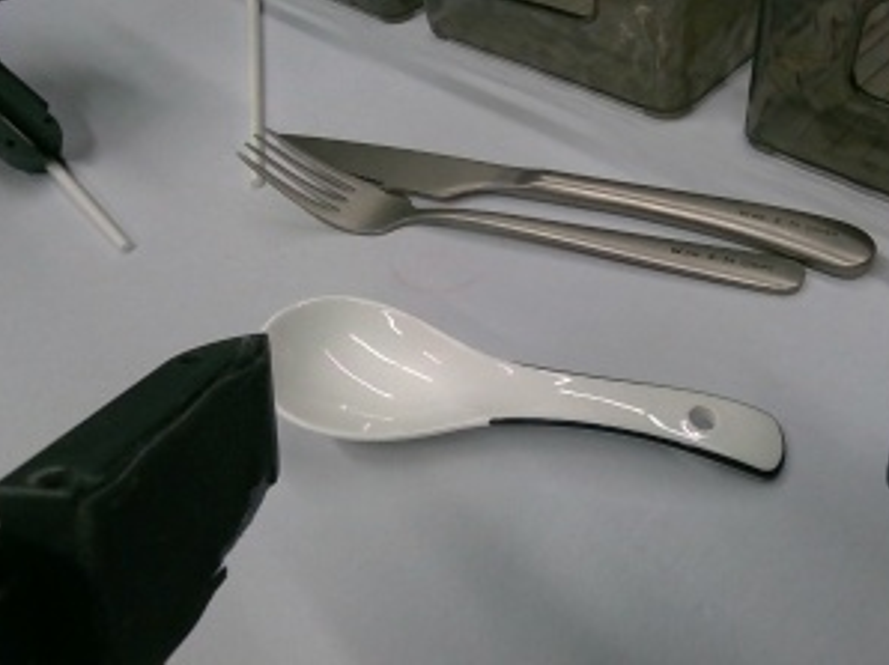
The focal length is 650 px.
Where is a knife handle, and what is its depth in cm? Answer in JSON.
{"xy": [821, 240], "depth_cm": 18.7}
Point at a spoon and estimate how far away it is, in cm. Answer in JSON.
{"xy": [383, 380], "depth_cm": 17.6}
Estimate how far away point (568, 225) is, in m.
0.210
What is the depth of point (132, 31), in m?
0.391
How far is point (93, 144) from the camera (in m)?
0.308
